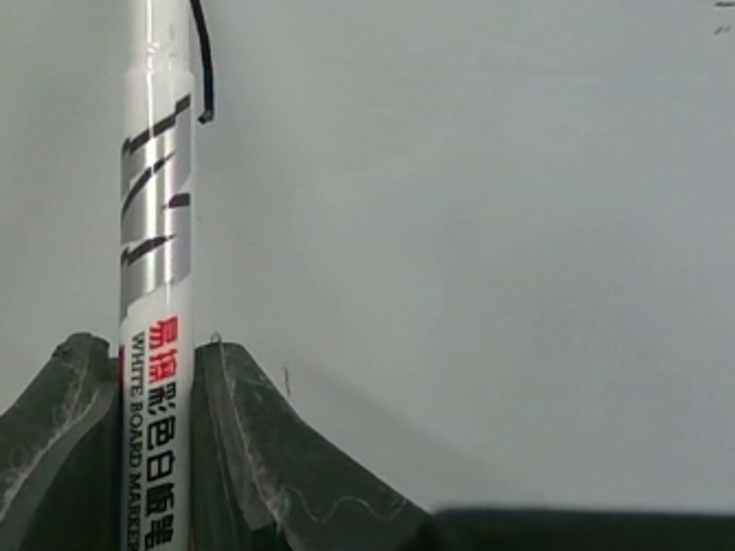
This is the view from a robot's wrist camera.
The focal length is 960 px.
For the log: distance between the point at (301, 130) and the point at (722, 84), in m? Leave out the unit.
0.062

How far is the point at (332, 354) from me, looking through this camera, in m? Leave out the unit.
0.182

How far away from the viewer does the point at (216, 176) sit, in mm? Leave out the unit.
161

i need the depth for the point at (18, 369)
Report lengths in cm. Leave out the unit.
18.6

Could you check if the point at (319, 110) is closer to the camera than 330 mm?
Yes.

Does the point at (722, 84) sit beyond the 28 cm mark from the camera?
No.

